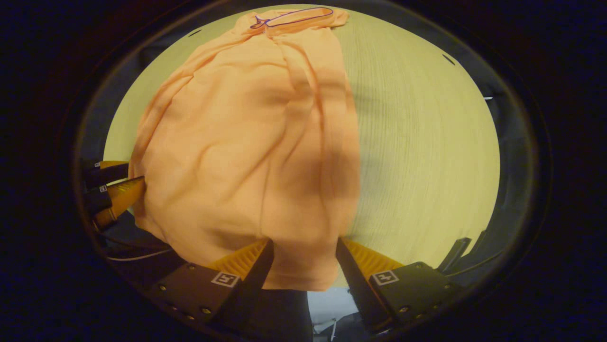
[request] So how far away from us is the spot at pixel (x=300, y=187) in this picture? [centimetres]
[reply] 12.0 cm
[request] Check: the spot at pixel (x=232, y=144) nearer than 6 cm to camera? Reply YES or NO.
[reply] NO
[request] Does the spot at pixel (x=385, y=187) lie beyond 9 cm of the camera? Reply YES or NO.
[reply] YES
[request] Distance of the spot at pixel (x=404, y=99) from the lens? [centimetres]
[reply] 12.3 cm
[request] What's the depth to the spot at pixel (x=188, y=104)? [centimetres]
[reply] 10.9 cm
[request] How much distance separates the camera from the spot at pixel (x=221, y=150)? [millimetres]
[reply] 113 mm
